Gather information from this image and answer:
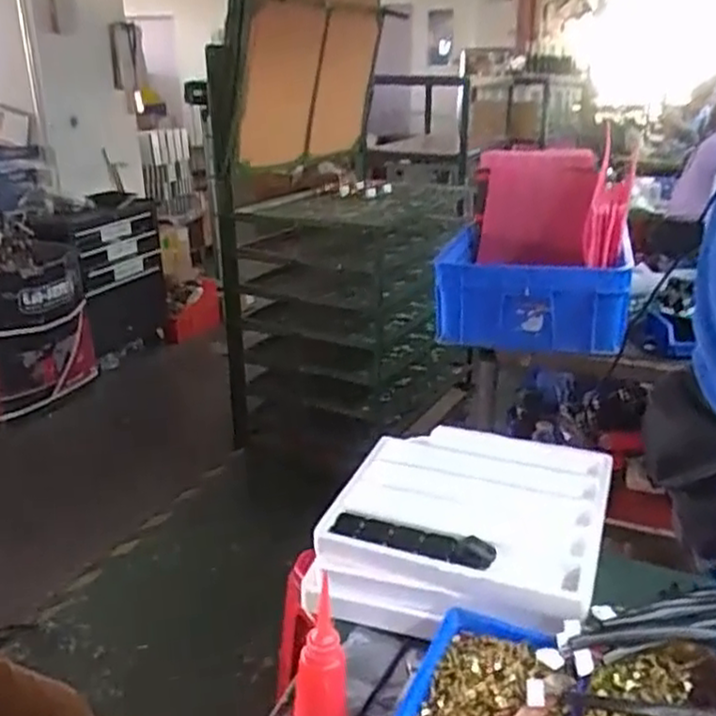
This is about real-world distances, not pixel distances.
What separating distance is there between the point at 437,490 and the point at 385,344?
1.497 metres

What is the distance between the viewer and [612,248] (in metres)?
1.690

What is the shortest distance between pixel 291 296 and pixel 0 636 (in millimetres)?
1287

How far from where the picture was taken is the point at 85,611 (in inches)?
82.07

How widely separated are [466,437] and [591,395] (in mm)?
1175

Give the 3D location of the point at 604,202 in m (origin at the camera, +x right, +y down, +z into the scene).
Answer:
(0.570, -0.360, 1.685)

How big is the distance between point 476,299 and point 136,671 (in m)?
1.304

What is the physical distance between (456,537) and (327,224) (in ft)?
5.274

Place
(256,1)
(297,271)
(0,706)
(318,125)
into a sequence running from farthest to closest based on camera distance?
(318,125)
(297,271)
(256,1)
(0,706)

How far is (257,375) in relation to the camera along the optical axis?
2.681 m

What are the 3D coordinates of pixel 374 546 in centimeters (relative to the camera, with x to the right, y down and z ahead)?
(1.9, 21.3, 82.4)

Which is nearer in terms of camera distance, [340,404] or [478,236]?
[478,236]

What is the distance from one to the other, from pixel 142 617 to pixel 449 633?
5.193 ft

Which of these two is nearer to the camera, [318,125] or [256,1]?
[256,1]

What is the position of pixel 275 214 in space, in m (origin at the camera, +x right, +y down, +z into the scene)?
(-0.263, -0.459, 2.334)

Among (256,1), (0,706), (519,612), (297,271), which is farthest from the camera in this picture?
(297,271)

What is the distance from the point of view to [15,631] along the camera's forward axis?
1.929 metres

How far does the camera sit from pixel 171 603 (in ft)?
7.085

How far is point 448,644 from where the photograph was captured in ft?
2.405

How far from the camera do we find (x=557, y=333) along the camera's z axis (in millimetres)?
1646

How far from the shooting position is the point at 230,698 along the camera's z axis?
1.848 metres

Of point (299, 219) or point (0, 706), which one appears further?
point (299, 219)

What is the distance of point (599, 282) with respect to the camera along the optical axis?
5.077ft
